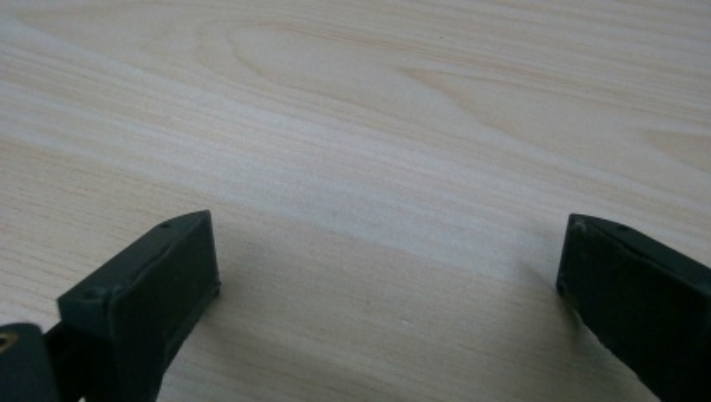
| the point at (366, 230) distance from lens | 0.11 m |
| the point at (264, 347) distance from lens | 0.09 m |
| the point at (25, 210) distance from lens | 0.11 m |
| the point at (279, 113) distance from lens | 0.13 m |
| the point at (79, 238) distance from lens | 0.11 m |
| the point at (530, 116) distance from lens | 0.13 m |
